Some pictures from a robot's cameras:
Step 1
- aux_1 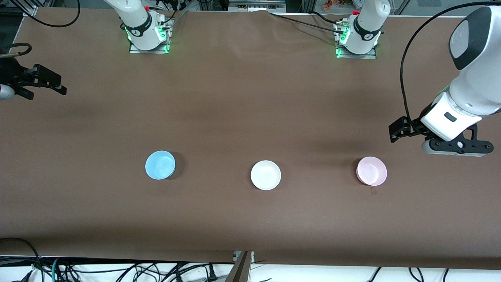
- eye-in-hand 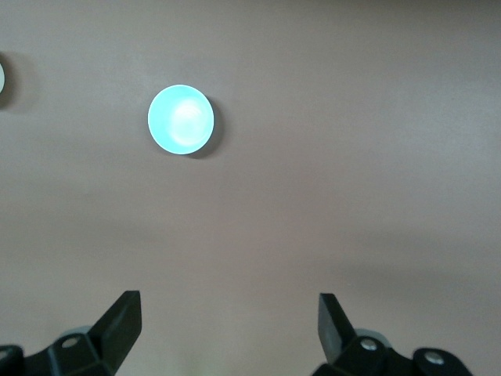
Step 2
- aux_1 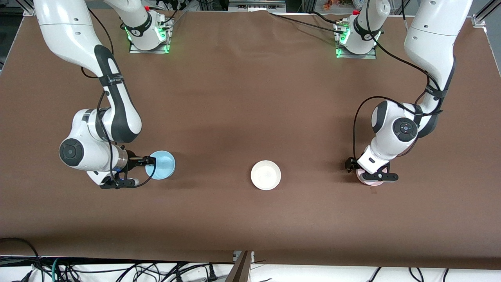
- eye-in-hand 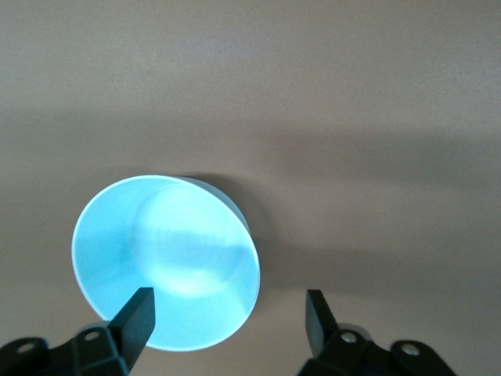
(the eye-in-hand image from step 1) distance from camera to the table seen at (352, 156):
56 centimeters
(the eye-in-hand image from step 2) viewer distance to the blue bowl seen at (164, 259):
23 centimeters
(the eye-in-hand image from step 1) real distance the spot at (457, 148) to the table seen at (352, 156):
18 centimeters
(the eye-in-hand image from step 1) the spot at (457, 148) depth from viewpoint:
54 centimeters
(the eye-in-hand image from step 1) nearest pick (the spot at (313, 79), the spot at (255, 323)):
the spot at (313, 79)
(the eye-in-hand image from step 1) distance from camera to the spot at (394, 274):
58 centimeters
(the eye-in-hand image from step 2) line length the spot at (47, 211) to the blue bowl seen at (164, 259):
10 centimeters
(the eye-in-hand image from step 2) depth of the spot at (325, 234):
21 centimeters
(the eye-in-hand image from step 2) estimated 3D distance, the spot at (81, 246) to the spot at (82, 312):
10 centimeters
